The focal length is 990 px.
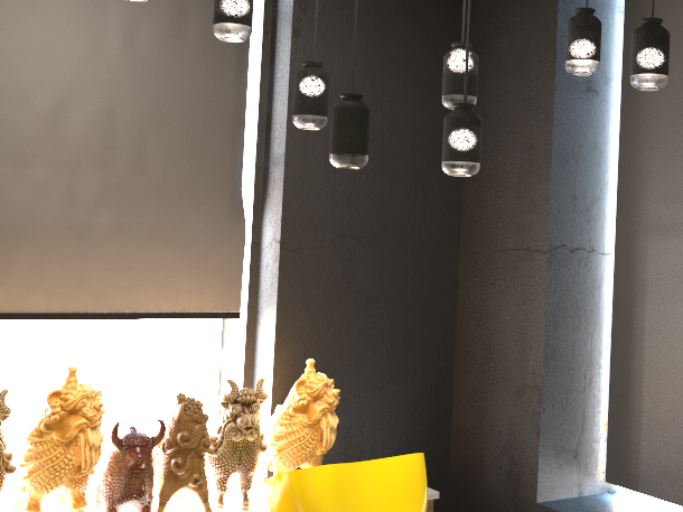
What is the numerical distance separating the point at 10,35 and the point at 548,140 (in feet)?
8.35

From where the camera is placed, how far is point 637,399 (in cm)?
487

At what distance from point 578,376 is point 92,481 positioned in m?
2.38

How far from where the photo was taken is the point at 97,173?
179 inches

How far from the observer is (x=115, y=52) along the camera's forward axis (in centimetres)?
456

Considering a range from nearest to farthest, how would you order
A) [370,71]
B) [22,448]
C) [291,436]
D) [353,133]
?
[353,133]
[22,448]
[291,436]
[370,71]

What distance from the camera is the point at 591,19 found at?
341cm

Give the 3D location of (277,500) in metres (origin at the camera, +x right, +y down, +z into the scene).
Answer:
(-0.24, 0.92, 3.82)

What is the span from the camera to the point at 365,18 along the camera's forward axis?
5001 mm

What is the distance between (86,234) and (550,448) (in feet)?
7.98

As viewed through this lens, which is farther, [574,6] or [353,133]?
[574,6]

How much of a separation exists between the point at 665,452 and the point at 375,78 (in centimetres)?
231

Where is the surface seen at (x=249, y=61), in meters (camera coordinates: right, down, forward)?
(-0.48, -1.00, 5.06)

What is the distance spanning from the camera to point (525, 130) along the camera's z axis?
496 cm

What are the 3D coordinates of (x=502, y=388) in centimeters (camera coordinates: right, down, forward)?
(82, 67, 507)

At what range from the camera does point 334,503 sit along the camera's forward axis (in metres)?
3.71

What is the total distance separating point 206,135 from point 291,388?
130 cm

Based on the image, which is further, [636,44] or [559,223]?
[559,223]

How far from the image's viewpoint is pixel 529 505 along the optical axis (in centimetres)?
489

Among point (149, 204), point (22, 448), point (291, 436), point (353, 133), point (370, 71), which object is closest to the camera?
point (353, 133)

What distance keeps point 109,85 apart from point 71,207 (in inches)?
23.2

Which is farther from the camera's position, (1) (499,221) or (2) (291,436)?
(1) (499,221)

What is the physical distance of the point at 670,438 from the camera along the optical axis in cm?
469
